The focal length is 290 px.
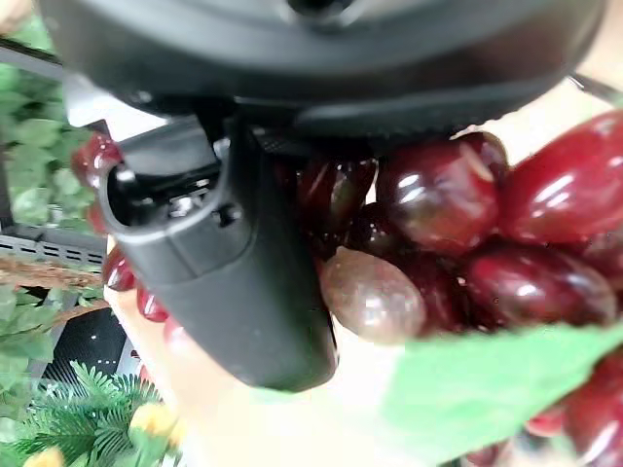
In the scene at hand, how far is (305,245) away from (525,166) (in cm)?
5.9

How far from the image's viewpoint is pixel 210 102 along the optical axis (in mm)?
53

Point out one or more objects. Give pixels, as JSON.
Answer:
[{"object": "red grapes", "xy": [458, 243]}]

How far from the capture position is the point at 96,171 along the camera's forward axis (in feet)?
0.342

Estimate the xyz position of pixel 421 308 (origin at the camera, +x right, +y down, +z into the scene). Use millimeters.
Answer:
(31, 18, 81)

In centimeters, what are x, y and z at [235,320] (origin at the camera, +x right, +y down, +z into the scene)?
(-1.8, 1.9, 7.1)

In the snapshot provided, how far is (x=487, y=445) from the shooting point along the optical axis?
0.383 feet

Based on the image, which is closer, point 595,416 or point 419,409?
point 595,416

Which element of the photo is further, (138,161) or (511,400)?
(511,400)

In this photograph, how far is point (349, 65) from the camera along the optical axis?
45 millimetres

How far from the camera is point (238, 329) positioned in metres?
0.073

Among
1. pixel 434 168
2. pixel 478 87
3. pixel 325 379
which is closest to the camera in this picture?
pixel 478 87

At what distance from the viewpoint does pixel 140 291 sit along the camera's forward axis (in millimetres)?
119

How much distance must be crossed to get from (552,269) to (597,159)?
25mm

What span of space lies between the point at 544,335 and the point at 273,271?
0.065 m

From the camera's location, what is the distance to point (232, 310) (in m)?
0.069

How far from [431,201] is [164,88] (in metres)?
0.062

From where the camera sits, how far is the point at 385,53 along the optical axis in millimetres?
44
